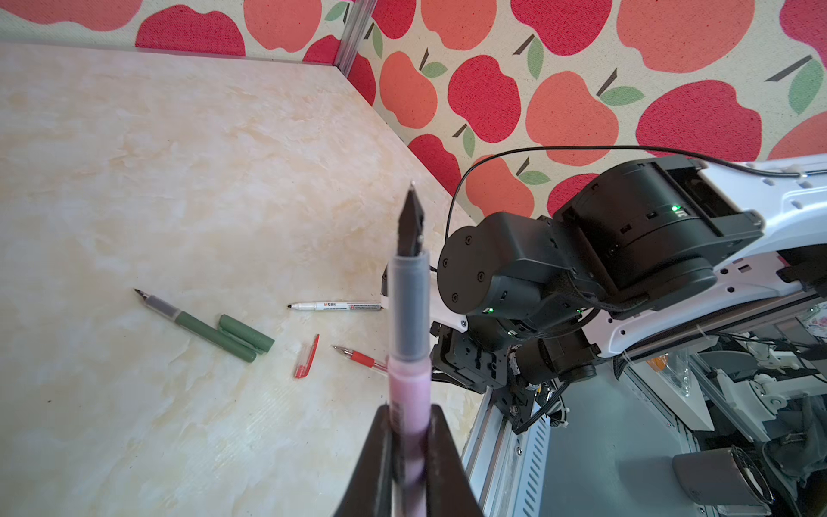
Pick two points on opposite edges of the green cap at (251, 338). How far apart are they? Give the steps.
Real size ≈ 5.6 cm
Edges: (219, 321), (270, 348)
Size in pixels = √((270 − 219)² + (348 − 321)²) = 58 px
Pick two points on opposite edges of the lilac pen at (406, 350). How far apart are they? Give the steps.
Real size ≈ 1.0 cm
Edges: (389, 350), (429, 350)
Size in pixels = 429 − 389 = 40 px
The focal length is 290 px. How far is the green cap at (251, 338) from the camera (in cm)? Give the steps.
Depth = focal length × real size / size in pixels = 290 × 5.6 / 58 = 28.0 cm
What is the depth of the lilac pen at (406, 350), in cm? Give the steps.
Depth = focal length × real size / size in pixels = 290 × 1.0 / 40 = 7.2 cm
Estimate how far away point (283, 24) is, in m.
0.613
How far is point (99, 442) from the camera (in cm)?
21.6
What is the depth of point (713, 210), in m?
0.181
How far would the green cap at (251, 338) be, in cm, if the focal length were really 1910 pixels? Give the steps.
Depth = focal length × real size / size in pixels = 1910 × 5.6 / 58 = 184.4 cm
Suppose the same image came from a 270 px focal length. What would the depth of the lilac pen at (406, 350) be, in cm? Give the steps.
Depth = focal length × real size / size in pixels = 270 × 1.0 / 40 = 6.8 cm
